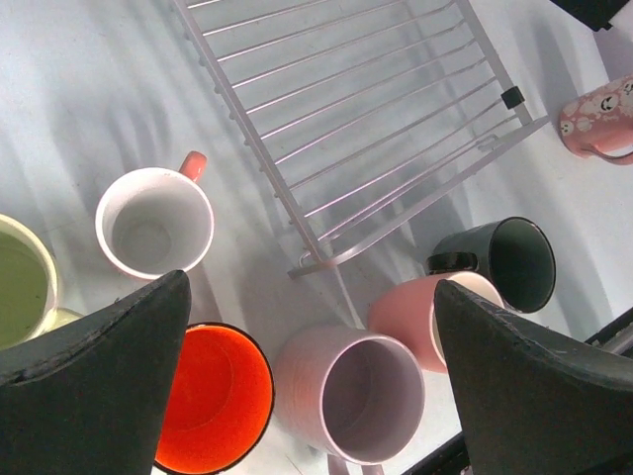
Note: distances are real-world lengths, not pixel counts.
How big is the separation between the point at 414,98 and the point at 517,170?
0.172m

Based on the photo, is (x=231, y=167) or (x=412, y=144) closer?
(x=231, y=167)

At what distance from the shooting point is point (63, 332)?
0.094m

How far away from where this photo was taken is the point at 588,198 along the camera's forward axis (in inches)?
23.58

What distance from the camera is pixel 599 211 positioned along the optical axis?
23.83 inches

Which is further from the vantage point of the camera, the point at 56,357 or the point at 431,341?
the point at 431,341

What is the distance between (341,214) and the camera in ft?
1.369

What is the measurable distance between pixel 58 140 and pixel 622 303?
70.6 cm

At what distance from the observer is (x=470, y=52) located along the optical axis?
1.774 ft

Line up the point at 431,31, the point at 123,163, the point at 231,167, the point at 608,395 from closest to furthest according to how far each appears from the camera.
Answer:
the point at 608,395
the point at 123,163
the point at 231,167
the point at 431,31

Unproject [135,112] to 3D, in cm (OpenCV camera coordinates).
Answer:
(-14.9, -10.2, 34.6)

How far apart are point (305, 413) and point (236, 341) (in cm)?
7.2

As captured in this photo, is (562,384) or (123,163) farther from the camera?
(123,163)

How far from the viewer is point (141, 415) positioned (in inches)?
4.34

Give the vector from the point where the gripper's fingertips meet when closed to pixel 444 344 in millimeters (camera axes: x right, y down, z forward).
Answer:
(44, 17, -11)

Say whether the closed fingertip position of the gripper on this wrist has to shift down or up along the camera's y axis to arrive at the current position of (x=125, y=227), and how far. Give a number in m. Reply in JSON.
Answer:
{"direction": "up", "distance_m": 0.026}

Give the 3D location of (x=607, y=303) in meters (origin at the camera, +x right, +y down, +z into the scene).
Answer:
(0.401, 0.090, 0.581)

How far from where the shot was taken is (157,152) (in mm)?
349

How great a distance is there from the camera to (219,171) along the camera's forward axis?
14.54 inches

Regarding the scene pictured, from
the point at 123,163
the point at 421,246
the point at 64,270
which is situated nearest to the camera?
the point at 64,270

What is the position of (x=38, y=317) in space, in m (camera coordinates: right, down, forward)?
(-0.193, 0.055, 0.292)

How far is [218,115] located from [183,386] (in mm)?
229

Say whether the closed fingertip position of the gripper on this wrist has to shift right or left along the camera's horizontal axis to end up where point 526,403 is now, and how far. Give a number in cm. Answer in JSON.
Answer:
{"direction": "right", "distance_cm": 4.4}

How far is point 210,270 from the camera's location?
352 millimetres

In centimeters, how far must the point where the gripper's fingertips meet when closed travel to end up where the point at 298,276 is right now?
22.3

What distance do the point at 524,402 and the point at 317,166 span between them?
34.7 cm

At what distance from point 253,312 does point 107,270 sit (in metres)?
0.119
